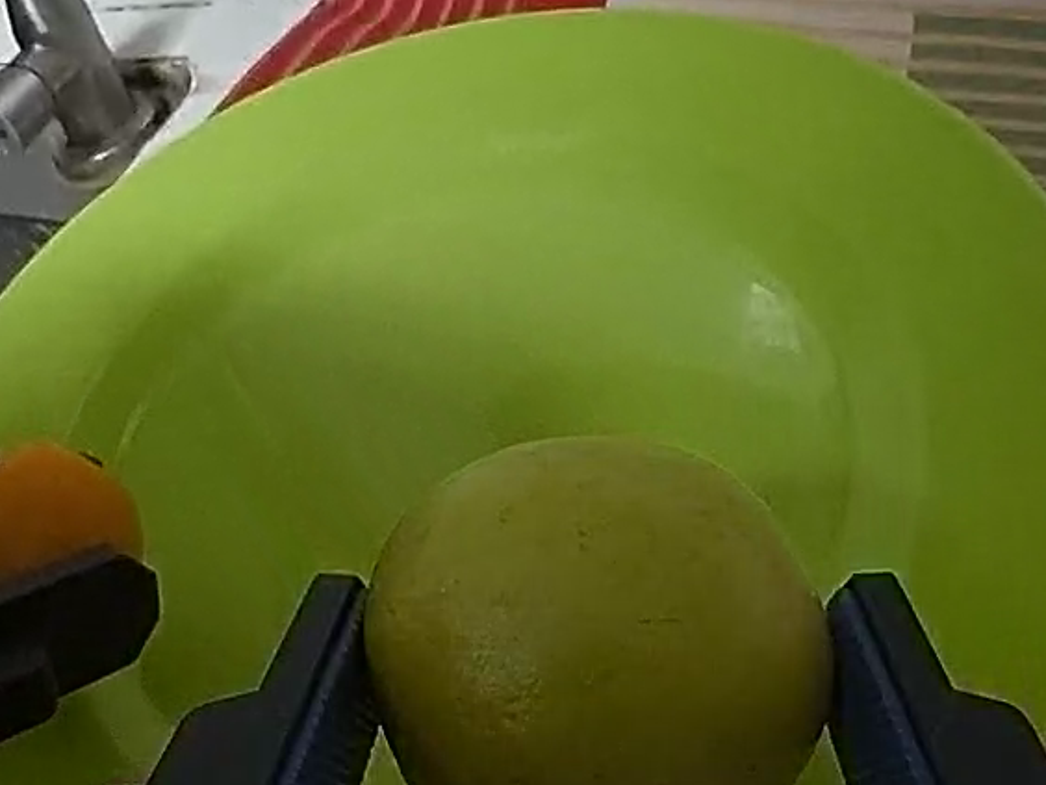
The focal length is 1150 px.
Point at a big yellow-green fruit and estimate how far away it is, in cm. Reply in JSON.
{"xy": [601, 652], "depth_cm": 9.9}
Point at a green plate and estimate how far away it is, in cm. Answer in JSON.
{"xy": [735, 242], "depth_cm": 21.3}
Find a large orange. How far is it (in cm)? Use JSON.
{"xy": [45, 501], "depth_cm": 15.6}
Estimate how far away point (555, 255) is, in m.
0.220
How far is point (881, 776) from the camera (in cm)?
9.4
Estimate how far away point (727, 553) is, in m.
0.106
